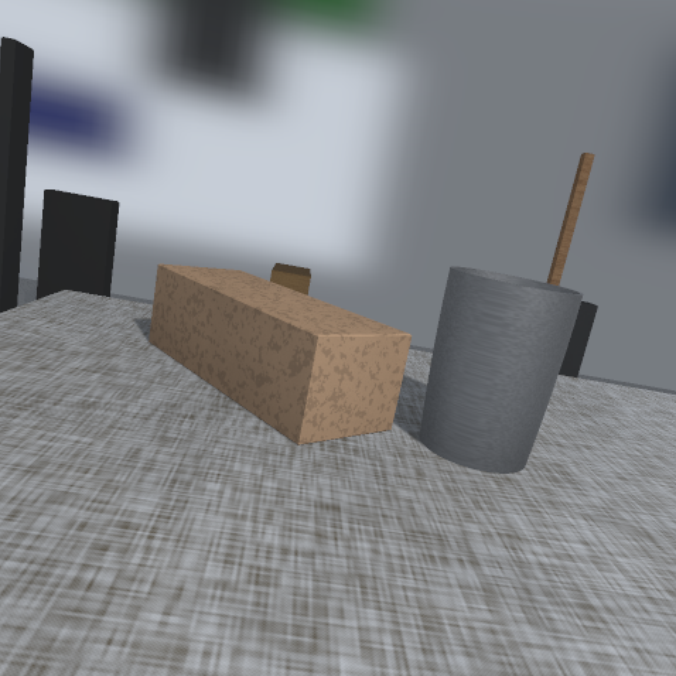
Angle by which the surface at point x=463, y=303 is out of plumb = 1 degree
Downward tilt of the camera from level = 12 degrees
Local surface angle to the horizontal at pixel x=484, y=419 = 86 degrees
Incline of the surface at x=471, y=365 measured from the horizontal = 87 degrees
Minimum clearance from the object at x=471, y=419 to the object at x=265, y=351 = 1.2 cm
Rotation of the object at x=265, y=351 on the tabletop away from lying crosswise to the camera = 49 degrees
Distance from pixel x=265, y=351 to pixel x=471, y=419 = 10.7 cm
